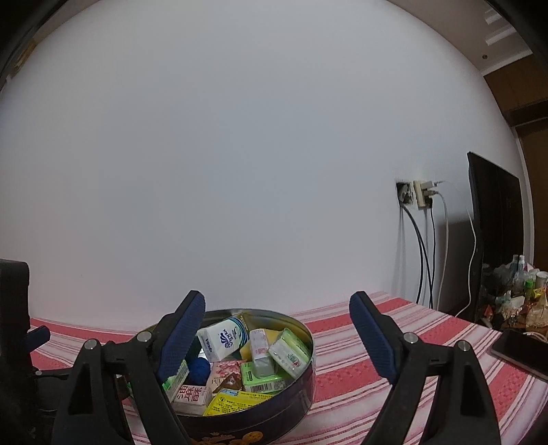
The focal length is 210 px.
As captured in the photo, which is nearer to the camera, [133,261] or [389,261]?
[133,261]

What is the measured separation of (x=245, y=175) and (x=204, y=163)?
0.089 metres

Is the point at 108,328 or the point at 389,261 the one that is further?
the point at 389,261

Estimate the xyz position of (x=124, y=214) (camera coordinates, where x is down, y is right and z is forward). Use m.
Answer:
(-0.033, -0.322, 0.369)

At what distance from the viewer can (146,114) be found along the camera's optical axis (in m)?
0.364

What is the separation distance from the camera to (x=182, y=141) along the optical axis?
39.1 cm

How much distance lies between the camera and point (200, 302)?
0.100 meters

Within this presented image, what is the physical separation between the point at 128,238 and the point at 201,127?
0.282 m

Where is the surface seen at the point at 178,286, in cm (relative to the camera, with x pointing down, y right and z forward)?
(11.8, -19.9, 39.8)

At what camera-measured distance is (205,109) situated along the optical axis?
0.393 metres

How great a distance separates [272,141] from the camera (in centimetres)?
43.1

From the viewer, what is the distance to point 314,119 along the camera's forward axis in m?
0.446

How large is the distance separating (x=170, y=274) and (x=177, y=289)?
35mm

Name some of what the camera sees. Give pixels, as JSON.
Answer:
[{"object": "round metal tin", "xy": [301, 387]}, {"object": "phone", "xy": [521, 353]}, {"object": "dark monitor", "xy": [493, 236]}]

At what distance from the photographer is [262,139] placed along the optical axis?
42.6 cm

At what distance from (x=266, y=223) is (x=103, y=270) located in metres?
0.391

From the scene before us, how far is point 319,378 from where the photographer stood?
0.234 meters
